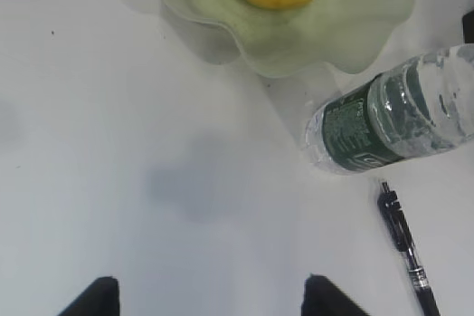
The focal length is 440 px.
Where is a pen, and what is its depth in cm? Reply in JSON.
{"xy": [389, 204], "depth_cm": 36.6}
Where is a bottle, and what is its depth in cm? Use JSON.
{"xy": [427, 106], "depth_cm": 25.2}
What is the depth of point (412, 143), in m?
0.268
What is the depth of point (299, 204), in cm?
34.8
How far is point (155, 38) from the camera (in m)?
0.327
